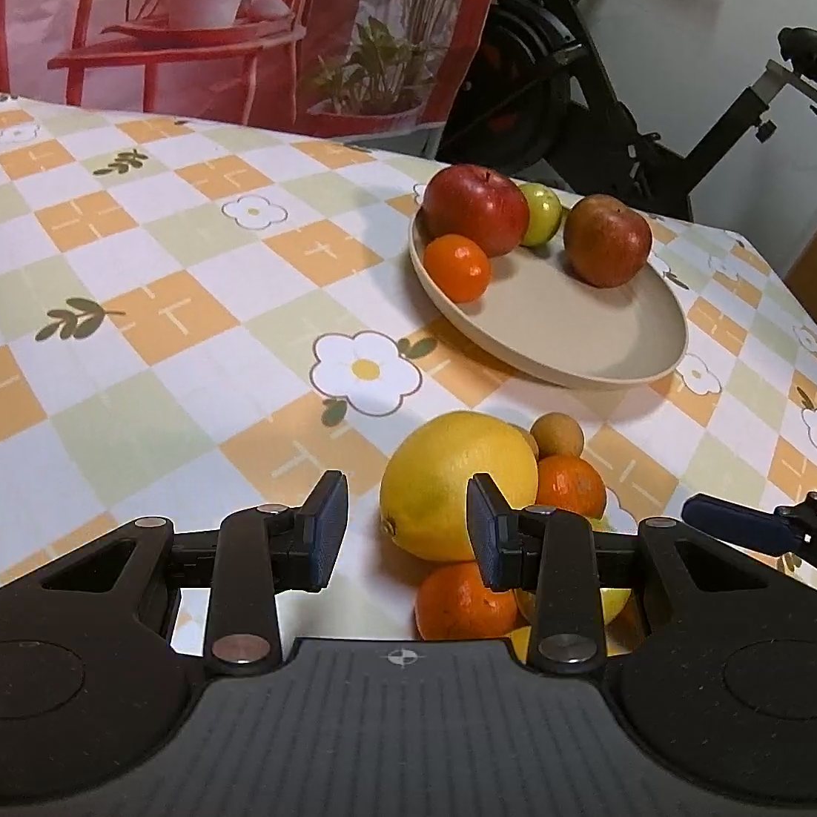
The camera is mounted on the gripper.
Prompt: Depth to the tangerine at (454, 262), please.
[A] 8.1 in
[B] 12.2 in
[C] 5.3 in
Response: [B]

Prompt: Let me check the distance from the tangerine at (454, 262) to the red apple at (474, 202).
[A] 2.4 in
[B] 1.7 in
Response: [B]

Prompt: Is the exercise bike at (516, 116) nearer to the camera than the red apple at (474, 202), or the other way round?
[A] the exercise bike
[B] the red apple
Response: [B]

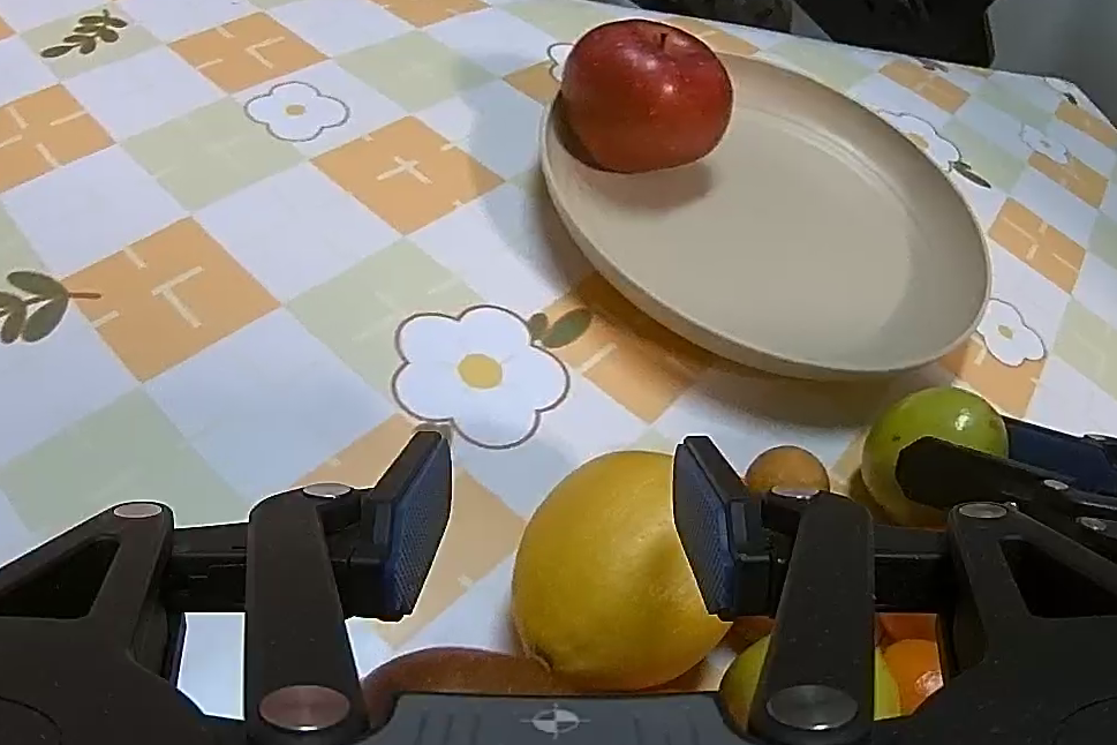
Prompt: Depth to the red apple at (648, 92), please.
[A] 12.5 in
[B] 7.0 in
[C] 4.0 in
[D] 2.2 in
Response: [A]

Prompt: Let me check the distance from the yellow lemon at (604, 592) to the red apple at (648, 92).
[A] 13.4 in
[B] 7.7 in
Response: [B]

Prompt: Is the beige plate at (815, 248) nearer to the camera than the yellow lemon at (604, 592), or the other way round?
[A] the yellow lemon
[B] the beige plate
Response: [A]

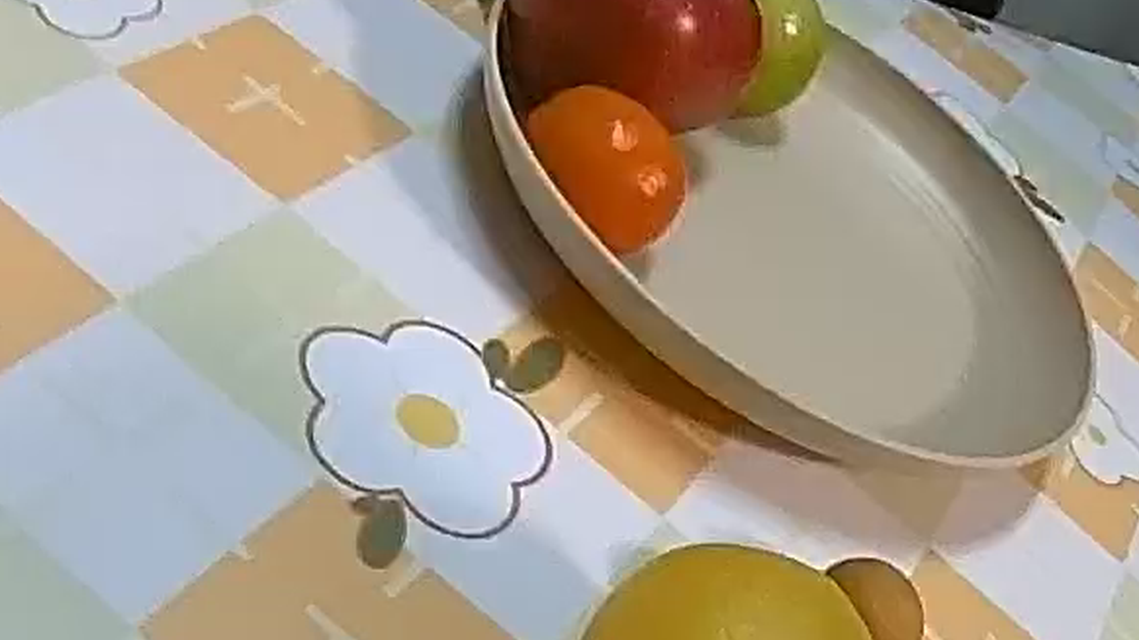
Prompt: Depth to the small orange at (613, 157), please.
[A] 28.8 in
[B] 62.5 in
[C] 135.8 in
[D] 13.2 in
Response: [D]

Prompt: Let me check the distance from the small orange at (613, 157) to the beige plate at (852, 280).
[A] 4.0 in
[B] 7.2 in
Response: [A]

